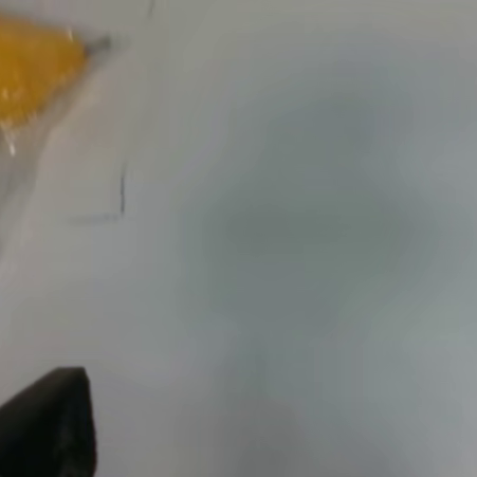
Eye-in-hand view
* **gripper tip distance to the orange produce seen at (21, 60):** 44.9 centimetres
